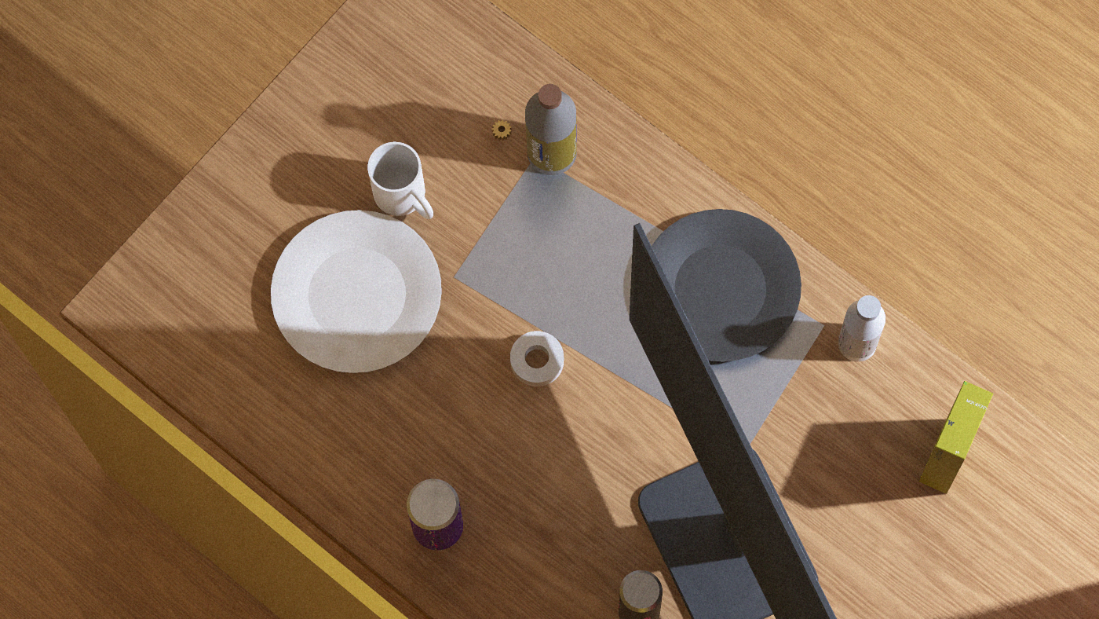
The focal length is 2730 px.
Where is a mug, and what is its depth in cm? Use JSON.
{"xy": [398, 180], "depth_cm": 367.1}
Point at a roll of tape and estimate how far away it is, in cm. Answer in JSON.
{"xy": [537, 343], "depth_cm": 358.3}
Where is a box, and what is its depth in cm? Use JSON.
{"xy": [956, 437], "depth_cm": 337.2}
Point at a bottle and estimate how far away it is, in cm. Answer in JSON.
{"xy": [861, 329], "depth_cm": 347.5}
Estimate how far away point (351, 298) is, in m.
3.621
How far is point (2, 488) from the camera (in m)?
4.238
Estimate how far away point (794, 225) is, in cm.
435.2
